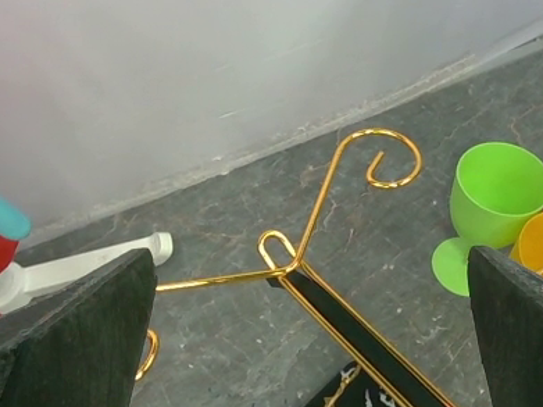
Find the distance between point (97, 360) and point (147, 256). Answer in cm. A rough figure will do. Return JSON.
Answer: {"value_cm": 4}
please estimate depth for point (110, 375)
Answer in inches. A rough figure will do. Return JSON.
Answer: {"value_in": 5}
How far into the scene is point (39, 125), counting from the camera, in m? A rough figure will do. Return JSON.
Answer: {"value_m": 0.55}
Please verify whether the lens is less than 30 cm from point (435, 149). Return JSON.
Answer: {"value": false}
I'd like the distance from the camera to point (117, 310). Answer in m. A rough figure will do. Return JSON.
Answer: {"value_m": 0.12}
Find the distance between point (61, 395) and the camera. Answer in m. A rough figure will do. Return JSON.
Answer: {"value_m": 0.10}
